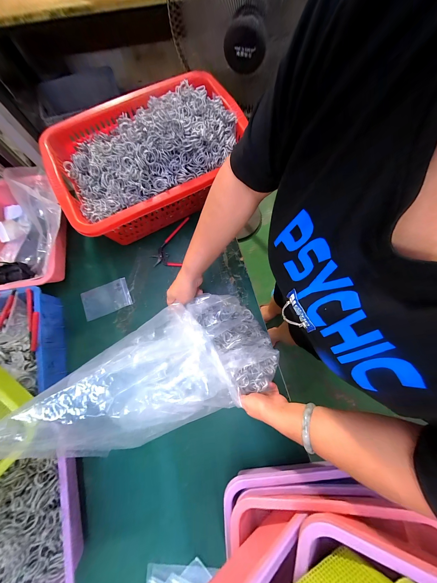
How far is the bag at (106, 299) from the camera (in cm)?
52.8
